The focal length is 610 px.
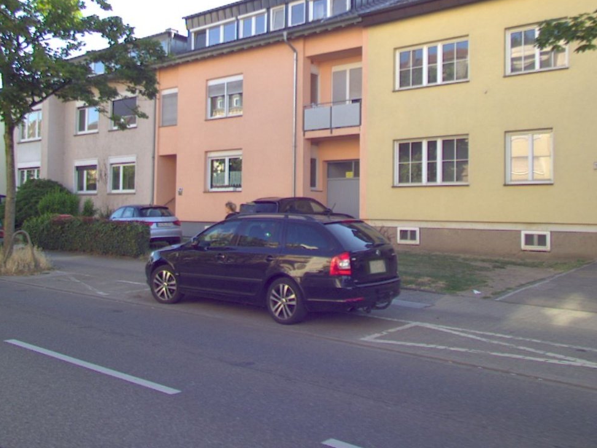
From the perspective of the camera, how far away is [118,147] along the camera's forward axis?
97.2ft

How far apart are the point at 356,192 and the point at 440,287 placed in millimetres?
11382

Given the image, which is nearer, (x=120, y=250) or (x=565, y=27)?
(x=565, y=27)

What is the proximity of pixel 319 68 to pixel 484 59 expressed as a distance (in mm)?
7014

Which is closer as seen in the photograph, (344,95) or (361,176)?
(361,176)

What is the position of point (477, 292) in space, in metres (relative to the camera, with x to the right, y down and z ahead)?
(3.25, 1.19, 11.49)

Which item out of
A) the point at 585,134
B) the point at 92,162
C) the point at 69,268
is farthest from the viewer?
the point at 92,162

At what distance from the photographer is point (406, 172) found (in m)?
22.4

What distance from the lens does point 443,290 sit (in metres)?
11.4

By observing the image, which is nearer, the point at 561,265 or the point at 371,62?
the point at 561,265

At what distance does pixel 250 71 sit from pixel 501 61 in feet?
32.7

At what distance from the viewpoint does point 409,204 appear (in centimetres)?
1983

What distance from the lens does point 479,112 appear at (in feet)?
60.3

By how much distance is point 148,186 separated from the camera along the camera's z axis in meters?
28.2

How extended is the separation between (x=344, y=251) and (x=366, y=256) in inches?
15.2

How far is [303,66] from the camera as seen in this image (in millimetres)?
22524

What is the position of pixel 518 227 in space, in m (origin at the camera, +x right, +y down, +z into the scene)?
(6.24, 0.09, 17.91)

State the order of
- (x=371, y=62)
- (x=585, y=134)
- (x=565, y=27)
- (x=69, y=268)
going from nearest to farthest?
(x=565, y=27)
(x=69, y=268)
(x=585, y=134)
(x=371, y=62)

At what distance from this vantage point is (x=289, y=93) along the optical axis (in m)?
22.9

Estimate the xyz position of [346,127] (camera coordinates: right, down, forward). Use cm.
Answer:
(166, -329, 2139)

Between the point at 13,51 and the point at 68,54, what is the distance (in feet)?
6.89

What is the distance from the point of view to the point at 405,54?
20.1 metres

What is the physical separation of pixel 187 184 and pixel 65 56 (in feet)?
45.9
